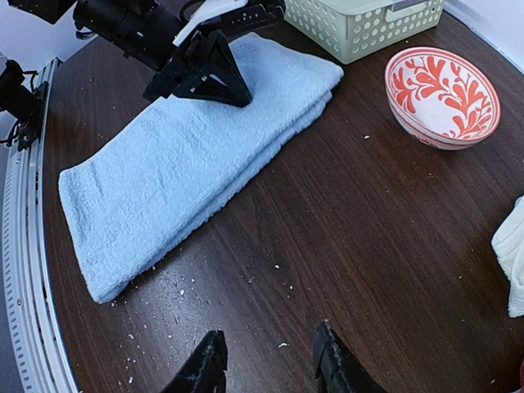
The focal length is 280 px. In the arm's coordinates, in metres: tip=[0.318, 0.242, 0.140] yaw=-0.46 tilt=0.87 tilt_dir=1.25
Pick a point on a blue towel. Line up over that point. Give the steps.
Blue towel: at (181, 160)
Going straight down, the gripper lands at: (297, 329)
Offset right in the image ≈ -0.112 m
Offset up in the image ≈ 0.165 m
Image right, in the arm's axes = (cos(yaw), sin(yaw)) = (cos(-0.46), sin(-0.46)) = (0.896, -0.444)
Image up, in the arm's axes = (-sin(yaw), cos(yaw)) = (0.444, 0.896)
Move = offset right * image right + offset up * image up = -0.112 * (0.896, -0.444) + 0.165 * (0.444, 0.896) = (-0.027, 0.198) m
Target = tip + move = (0.318, 0.242) + (-0.027, 0.198) = (0.291, 0.440) m
Length of the move = sqrt((-0.027)^2 + 0.198^2) = 0.200 m
Lined up to begin with (within 0.02 m)? 0.200 >= 0.02, so no
